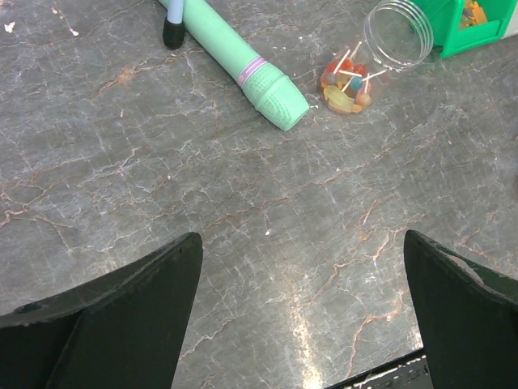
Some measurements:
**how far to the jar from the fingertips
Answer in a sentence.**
The jar lies roughly 22.8 centimetres from the fingertips.

